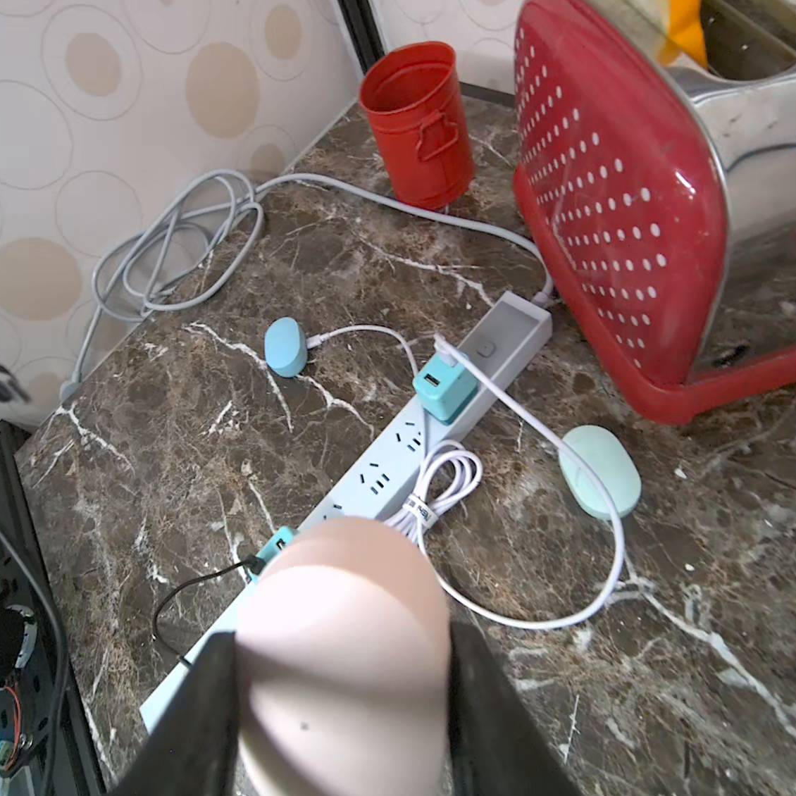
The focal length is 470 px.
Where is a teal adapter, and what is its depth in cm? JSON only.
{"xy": [445, 386], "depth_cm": 33.0}
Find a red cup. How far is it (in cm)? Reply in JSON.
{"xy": [440, 181], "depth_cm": 48.9}
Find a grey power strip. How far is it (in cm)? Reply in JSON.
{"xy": [511, 333], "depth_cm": 37.8}
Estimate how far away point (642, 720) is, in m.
0.271
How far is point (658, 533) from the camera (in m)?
0.308
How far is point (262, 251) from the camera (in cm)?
60.2
